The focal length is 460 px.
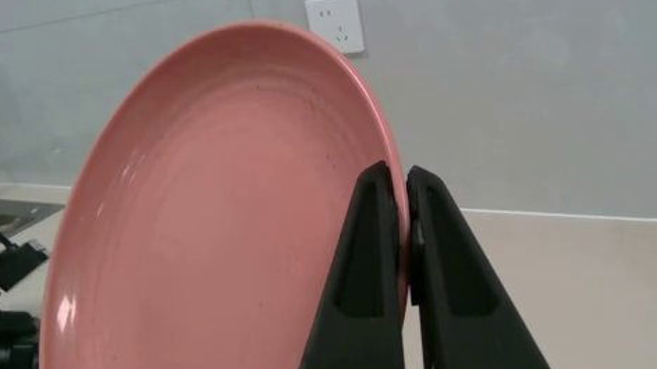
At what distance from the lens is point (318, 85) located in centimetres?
15.8

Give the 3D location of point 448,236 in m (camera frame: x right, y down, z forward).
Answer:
(0.025, 0.011, 0.093)

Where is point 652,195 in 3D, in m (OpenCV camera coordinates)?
(0.452, 0.015, 0.595)

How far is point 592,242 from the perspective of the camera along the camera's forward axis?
0.57m

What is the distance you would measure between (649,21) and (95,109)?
3.442 ft

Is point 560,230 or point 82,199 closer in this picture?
point 82,199

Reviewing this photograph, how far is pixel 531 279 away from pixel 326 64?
48.8cm

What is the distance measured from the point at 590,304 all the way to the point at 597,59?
305mm

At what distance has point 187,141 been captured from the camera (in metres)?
0.19

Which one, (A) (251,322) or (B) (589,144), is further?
(B) (589,144)

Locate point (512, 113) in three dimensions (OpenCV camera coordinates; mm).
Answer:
(263, -101, 630)

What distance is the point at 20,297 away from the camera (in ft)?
2.51

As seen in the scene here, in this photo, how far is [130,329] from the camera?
185 millimetres

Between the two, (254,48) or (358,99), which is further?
(254,48)

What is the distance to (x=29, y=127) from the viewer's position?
3.995 ft

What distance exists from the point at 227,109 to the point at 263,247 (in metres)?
0.06

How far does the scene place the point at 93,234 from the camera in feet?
0.66

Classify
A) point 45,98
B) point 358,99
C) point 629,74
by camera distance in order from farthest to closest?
point 45,98
point 629,74
point 358,99

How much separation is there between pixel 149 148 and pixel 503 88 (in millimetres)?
541

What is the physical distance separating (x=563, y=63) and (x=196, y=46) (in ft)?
1.76

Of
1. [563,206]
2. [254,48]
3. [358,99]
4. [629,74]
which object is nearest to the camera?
[358,99]

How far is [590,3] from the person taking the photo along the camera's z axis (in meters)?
0.52

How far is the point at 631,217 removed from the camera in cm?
60.3
